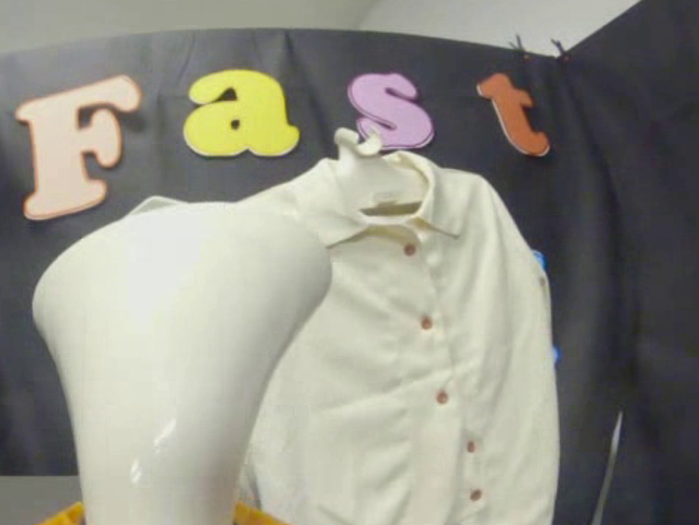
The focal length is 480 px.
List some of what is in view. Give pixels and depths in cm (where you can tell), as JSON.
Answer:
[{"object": "cream button-up shirt", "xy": [433, 392], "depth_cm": 52.5}, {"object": "glossy cream-white plastic garment steamer", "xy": [168, 365]}]

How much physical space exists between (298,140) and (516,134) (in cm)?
62.8

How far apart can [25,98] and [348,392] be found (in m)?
0.841

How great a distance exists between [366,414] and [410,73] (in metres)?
0.976

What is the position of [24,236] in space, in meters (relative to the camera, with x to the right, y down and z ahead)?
(-0.529, -0.058, 0.671)

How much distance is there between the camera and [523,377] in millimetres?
595

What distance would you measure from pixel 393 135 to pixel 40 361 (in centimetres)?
86.3

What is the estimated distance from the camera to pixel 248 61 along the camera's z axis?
962 millimetres

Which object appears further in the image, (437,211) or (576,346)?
(576,346)

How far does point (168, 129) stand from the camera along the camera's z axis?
832 mm

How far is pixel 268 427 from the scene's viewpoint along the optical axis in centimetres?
44.7

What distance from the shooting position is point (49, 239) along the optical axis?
2.255ft

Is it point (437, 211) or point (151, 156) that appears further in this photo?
point (151, 156)

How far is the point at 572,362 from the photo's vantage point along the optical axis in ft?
3.383

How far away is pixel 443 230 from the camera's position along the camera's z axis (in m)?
0.591

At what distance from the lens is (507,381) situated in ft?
1.923

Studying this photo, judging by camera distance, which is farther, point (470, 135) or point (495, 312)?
point (470, 135)

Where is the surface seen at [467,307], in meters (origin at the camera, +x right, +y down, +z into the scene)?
(0.148, 0.059, 0.588)
